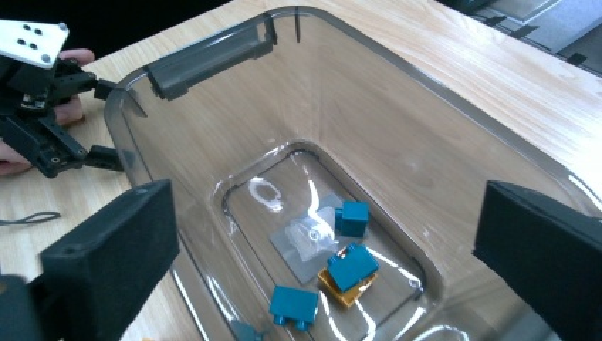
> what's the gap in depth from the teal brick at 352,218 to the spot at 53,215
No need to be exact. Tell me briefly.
By about 6cm.
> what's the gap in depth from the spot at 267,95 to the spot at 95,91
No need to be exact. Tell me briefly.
By about 7cm.
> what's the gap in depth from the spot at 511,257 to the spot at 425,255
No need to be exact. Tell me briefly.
By about 17cm.
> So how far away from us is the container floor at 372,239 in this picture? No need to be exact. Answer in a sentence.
Its depth is about 25cm.
